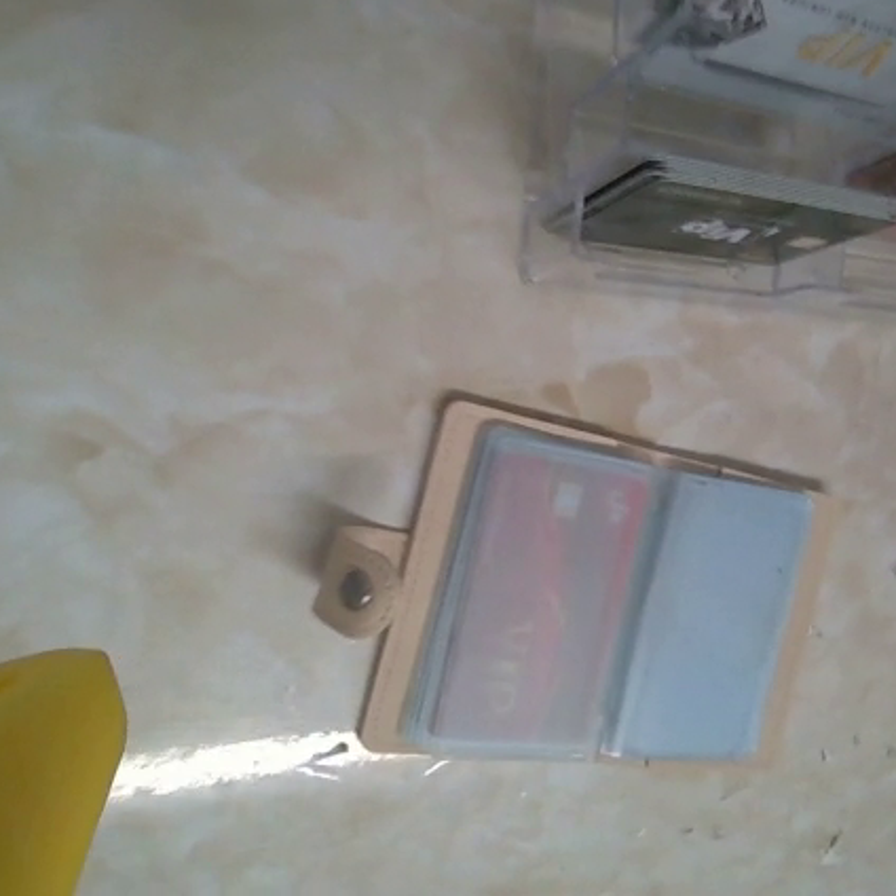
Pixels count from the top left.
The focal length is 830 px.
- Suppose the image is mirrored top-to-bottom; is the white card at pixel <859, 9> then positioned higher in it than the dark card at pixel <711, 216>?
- no
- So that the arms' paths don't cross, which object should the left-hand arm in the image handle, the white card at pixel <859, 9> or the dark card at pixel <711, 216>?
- the dark card
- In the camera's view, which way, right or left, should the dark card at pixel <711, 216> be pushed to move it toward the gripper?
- left
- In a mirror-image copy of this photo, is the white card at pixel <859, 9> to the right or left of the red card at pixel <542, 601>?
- left
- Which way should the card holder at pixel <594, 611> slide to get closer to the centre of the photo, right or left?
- left
